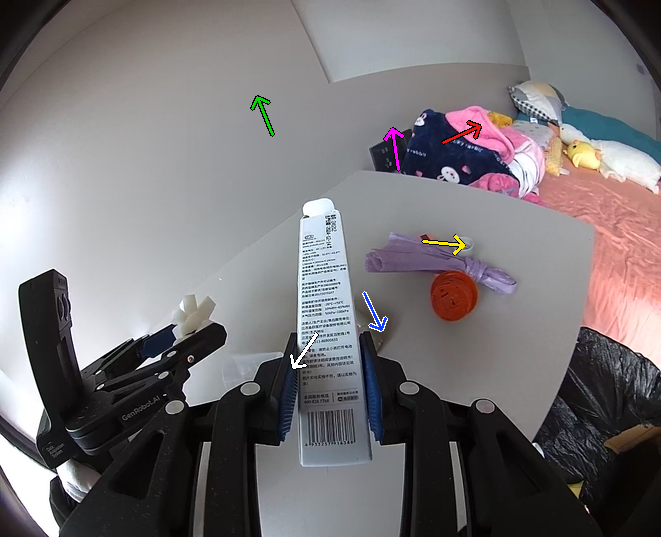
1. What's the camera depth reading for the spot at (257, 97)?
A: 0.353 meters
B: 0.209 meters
A: 0.353 meters
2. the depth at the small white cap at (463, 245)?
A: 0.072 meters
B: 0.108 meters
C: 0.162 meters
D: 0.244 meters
D: 0.244 meters
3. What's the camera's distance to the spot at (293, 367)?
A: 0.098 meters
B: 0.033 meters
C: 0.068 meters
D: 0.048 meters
A: 0.098 meters
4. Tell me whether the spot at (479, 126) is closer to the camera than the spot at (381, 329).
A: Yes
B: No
B: No
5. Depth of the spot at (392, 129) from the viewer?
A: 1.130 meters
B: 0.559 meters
B: 0.559 meters
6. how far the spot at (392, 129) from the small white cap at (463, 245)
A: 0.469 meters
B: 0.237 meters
A: 0.469 meters
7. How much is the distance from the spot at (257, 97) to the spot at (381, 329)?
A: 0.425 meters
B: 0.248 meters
A: 0.425 meters
